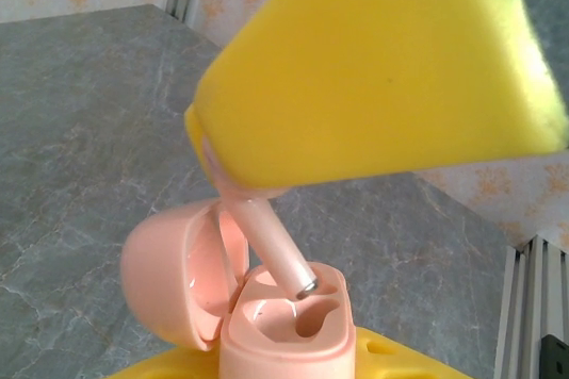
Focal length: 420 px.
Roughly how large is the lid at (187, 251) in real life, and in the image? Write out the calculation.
Physical size ≈ 2.4 cm
Edge pixels: (155, 334), (208, 200)
Size in the image = √((208 − 155)² + (334 − 200)²) = 144 px
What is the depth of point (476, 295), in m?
0.49
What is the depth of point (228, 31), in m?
0.76
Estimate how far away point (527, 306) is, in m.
0.52
